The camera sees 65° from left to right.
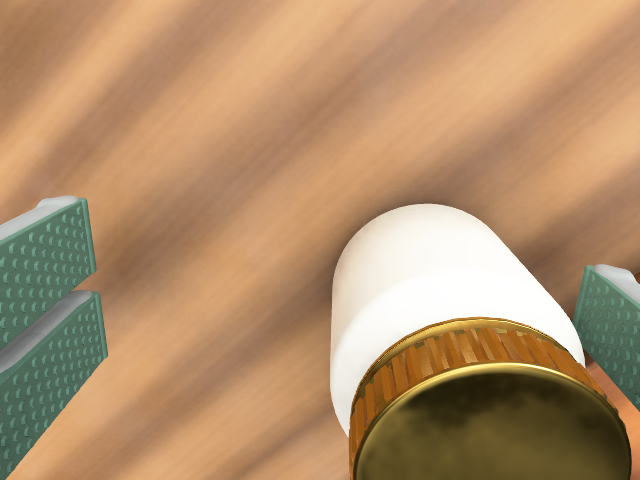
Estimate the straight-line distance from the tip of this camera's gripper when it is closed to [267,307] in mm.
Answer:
46

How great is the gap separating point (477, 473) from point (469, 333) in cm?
3.0

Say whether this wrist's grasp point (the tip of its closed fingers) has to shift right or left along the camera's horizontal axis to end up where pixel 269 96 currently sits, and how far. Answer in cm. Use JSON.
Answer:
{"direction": "left", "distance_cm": 2.3}

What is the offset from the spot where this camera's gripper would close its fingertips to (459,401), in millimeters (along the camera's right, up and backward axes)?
(23, -15, 73)

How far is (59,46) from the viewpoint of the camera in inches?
7.03

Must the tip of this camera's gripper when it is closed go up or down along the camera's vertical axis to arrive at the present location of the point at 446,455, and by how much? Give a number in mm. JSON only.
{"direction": "down", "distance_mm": 28}

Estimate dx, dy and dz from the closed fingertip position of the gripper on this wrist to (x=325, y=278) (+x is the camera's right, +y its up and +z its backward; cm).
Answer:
(-0.3, 0.2, -3.0)

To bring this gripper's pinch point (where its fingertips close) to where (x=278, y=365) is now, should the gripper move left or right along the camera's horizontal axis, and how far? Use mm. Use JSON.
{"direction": "left", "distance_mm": 23}

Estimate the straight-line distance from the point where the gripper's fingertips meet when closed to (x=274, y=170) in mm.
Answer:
51

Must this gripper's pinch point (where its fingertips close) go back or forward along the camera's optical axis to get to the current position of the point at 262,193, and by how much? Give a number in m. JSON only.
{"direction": "forward", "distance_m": 0.019}

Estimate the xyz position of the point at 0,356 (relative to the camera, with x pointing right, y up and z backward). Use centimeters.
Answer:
(-8.7, -3.2, -13.9)

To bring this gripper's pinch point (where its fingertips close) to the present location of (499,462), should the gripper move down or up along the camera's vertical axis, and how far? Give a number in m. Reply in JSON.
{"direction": "down", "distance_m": 0.030}

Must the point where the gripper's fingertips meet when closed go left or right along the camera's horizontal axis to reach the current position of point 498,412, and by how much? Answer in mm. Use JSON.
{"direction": "right", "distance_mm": 31}

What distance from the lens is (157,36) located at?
17.6cm

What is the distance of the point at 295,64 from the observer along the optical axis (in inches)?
7.00

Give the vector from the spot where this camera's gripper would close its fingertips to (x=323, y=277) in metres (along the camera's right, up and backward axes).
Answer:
(-0.004, 0.002, -0.030)

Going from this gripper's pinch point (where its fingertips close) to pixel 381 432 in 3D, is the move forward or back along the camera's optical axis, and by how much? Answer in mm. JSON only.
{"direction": "back", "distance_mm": 70}

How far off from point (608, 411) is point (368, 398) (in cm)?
4.8

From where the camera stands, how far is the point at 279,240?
200 millimetres

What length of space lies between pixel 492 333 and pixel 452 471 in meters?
0.031
